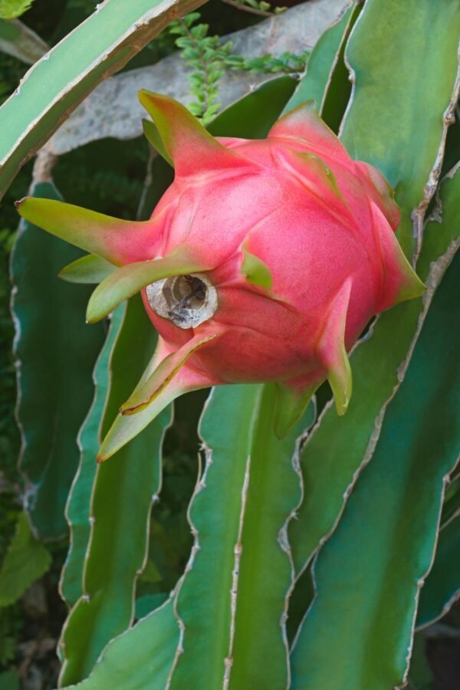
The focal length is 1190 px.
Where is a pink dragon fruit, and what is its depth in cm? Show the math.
Pixel: (244, 263)
Endpoints: (91, 297), (395, 229)
Size in pixels = √((395 - 91)² + (297 - 229)²) = 312 px
Real size ≈ 11.5 cm
Distance = focal length × real size / size in pixels = 1190 × 11.5 / 312 = 43.9 cm
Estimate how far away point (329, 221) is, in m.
0.440
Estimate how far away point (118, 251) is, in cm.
44.2
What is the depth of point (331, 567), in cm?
57.2
